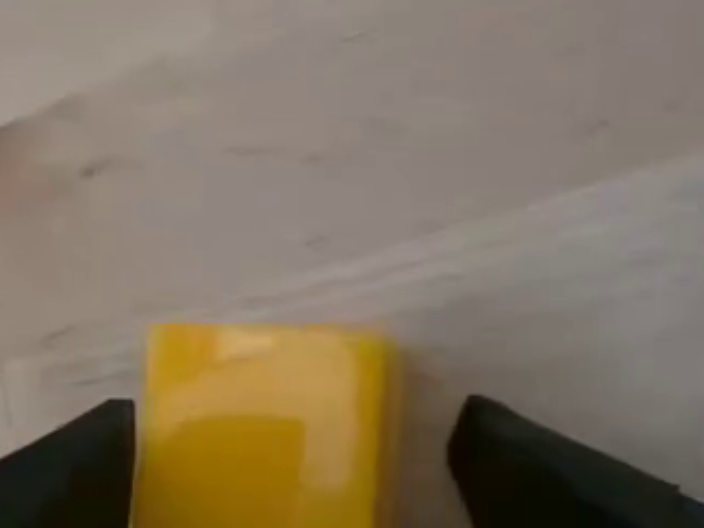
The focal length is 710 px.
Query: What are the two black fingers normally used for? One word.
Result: Gripping
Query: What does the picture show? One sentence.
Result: A shiny yellow block sits between two black gripper fingers, above a pale, scuffed surface.
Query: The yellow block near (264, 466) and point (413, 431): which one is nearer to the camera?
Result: The yellow block near (264, 466)
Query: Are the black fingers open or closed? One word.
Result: Open
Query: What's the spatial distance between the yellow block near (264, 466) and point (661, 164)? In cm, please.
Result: 7.4 centimetres
